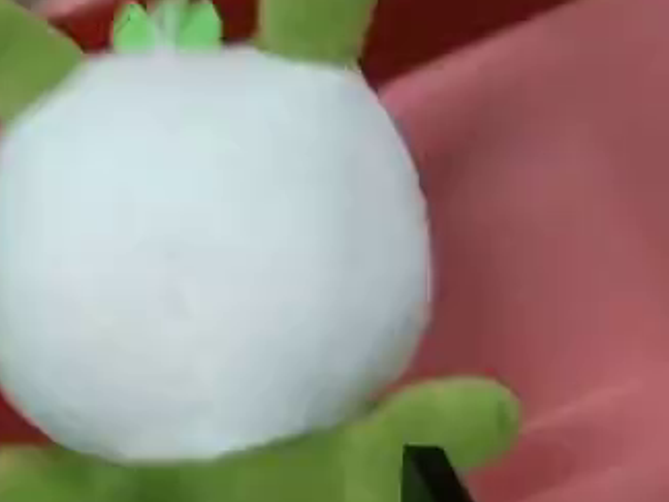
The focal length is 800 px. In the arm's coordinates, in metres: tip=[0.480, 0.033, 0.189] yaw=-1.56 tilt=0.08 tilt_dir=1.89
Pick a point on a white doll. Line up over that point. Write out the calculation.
White doll: at (201, 263)
Spot straight below the gripper: (193, 374)
Offset right in the image ≈ 0.001 m
Offset up in the image ≈ 0.026 m
Image right, in the arm's axes = (cos(yaw), sin(yaw)) = (cos(-1.56), sin(-1.56)) = (0.011, -1.000)
Image up, in the arm's axes = (-sin(yaw), cos(yaw)) = (1.000, 0.011)
Move = offset right · image right + offset up · image up = 0.001 · (0.011, -1.000) + 0.026 · (1.000, 0.011) = (0.026, -0.001) m
Target = tip + move = (0.480, 0.033) + (0.026, -0.001) = (0.506, 0.032) m
Length of the move = √(0.026² + (-0.001)²) = 0.026 m
Lined up before the move (within 0.02 m)? 0.026 ≥ 0.02, so no
